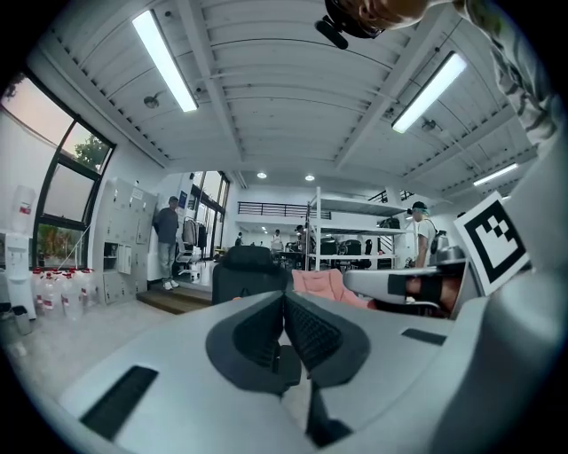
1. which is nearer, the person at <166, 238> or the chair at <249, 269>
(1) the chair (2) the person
1
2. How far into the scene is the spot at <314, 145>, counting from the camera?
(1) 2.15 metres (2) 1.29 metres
1
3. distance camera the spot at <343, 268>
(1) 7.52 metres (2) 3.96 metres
2
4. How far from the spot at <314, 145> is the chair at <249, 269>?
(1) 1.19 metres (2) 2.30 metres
2
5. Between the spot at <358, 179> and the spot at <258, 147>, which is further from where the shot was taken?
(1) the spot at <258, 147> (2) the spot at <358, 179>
2
